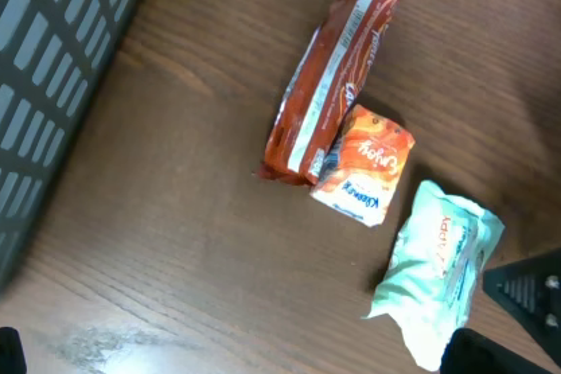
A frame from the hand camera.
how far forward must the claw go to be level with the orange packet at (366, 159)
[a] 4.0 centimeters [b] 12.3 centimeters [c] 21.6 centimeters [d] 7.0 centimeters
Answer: [c] 21.6 centimeters
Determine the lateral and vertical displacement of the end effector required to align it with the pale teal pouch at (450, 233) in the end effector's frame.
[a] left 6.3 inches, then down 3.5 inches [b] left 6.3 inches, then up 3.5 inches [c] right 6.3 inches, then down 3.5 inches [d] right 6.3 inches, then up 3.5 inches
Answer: [c] right 6.3 inches, then down 3.5 inches
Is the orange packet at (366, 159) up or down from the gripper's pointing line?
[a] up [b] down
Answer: [b] down
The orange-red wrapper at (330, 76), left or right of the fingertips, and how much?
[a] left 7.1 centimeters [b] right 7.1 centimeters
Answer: [b] right 7.1 centimeters
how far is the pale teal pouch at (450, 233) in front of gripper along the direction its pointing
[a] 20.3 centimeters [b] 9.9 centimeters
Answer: [a] 20.3 centimeters
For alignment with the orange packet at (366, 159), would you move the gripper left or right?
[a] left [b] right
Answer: [b] right
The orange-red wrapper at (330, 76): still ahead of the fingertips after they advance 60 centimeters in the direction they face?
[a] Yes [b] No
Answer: [b] No
